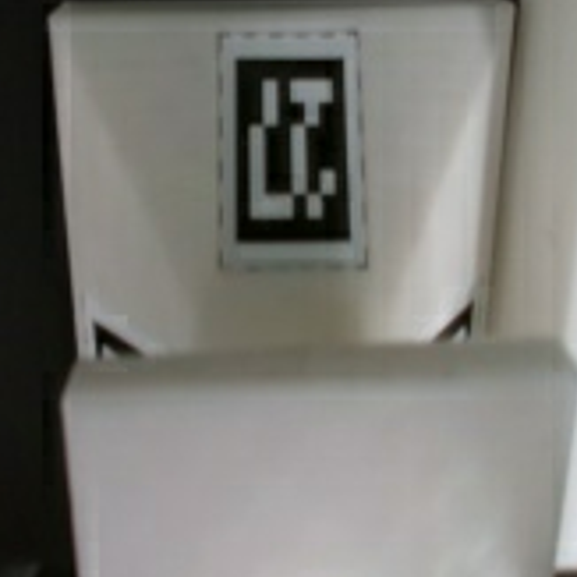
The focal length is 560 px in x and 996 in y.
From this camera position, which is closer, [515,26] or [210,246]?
[210,246]

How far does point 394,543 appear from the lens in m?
0.066

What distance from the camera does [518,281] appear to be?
108 mm

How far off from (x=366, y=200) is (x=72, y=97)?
1.85 inches

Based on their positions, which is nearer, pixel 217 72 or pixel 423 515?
pixel 423 515

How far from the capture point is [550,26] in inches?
3.97

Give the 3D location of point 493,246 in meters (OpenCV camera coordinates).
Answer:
(0.041, -0.005, 0.113)

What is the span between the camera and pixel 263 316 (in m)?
0.089

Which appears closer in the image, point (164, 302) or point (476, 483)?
point (476, 483)

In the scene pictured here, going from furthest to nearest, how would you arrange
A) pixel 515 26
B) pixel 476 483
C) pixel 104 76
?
pixel 515 26 > pixel 104 76 > pixel 476 483

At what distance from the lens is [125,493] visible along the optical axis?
0.062 meters

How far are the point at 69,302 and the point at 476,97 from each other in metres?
0.085

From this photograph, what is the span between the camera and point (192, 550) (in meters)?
0.064

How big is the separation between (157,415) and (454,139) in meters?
0.058

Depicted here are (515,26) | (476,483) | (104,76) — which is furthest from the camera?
(515,26)

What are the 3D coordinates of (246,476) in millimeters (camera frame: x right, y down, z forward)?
(-5, 12, 62)

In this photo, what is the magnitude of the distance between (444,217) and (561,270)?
22 mm

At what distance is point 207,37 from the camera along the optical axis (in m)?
0.086

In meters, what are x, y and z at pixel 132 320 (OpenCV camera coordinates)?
(-0.025, 0.003, 0.090)

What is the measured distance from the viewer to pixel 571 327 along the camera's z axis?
0.322 feet

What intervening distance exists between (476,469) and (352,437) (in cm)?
1.5

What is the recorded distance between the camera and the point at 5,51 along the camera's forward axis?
108 mm

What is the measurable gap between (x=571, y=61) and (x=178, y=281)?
0.224ft
